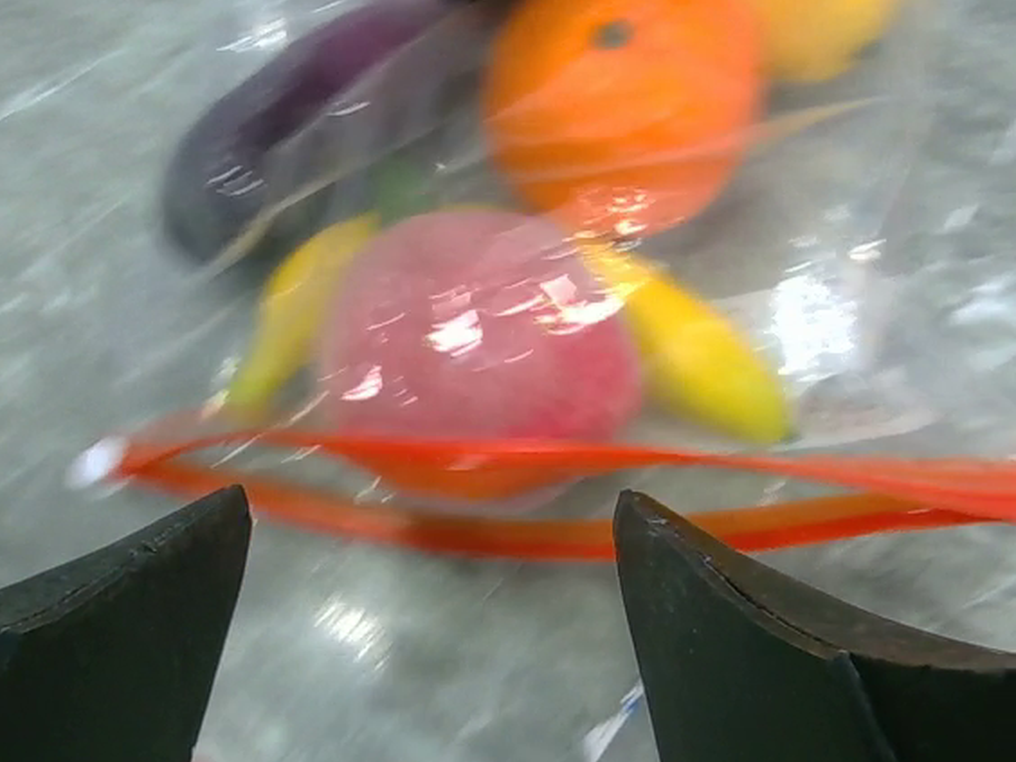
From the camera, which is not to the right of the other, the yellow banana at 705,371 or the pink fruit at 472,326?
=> the pink fruit
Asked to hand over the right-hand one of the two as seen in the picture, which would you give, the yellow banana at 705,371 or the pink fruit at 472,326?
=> the yellow banana
